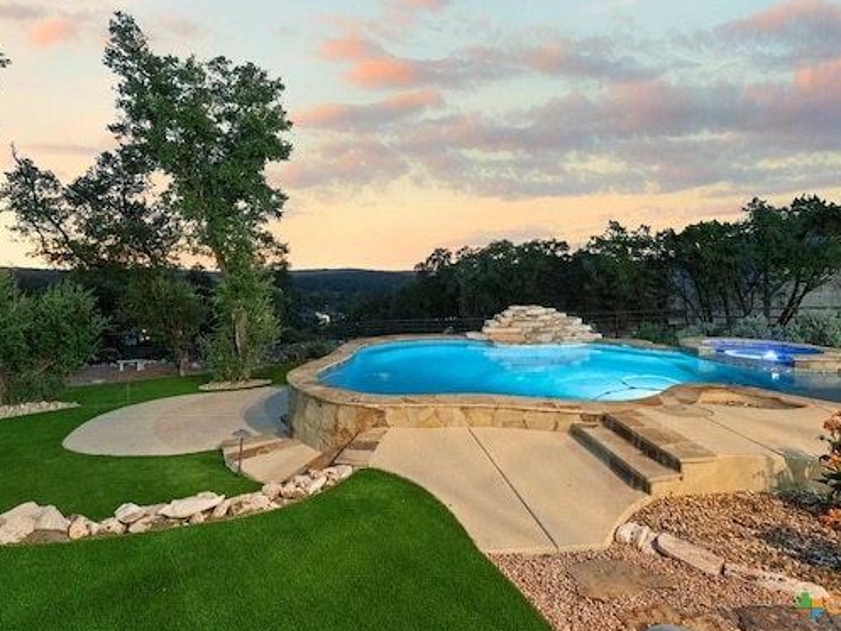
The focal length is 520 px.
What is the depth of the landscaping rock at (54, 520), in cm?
530.3
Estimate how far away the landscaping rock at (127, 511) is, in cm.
541.4
